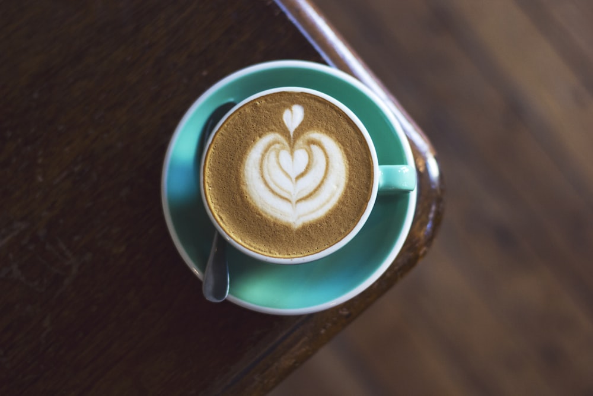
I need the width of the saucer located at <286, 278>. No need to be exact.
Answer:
About 15 cm
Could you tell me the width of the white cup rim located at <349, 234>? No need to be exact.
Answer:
About 10 cm
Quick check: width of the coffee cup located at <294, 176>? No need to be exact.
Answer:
About 10 cm
